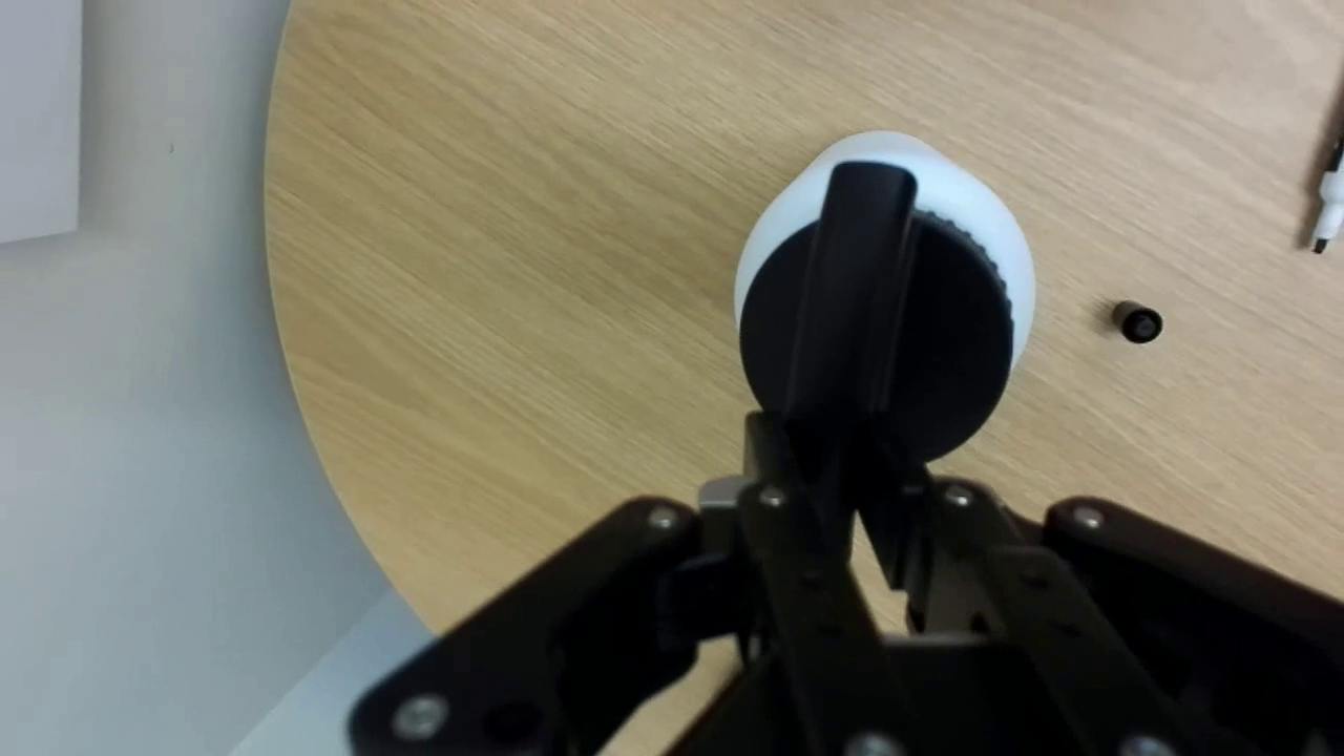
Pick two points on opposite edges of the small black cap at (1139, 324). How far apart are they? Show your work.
Real size ≈ 2.5 cm
Endpoints: (1111, 312), (1159, 333)
Size in pixels = √((1159 - 1111)² + (333 - 312)²) = 52 px
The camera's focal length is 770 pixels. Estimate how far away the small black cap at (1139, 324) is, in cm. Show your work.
Depth = focal length × real size / size in pixels = 770 × 2.5 / 52 = 37.0 cm
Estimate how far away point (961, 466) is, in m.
0.446
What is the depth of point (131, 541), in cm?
52.2
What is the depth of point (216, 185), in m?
0.481
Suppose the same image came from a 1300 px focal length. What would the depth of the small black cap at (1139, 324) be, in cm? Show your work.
Depth = focal length × real size / size in pixels = 1300 × 2.5 / 52 = 62.5 cm
